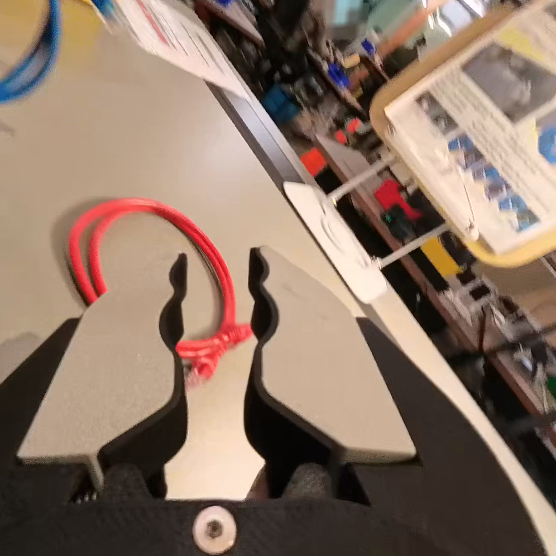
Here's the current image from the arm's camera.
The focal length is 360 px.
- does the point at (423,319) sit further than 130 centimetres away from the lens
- Yes.
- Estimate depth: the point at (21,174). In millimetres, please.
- 231 millimetres.
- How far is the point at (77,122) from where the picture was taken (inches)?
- 12 inches.
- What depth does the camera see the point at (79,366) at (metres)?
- 0.07 metres.
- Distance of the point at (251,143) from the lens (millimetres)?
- 603 millimetres.
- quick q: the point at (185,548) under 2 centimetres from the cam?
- No.
